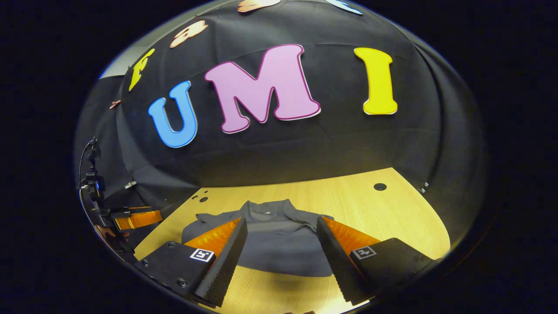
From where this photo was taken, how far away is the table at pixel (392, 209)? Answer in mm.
around 300 millimeters
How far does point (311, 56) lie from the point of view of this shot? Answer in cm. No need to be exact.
around 31 centimeters
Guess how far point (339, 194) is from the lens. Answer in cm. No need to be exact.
around 47 centimeters
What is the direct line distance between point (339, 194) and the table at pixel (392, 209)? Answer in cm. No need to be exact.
around 21 centimeters
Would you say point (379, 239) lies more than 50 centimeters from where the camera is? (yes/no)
no
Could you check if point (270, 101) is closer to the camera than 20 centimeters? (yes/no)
no
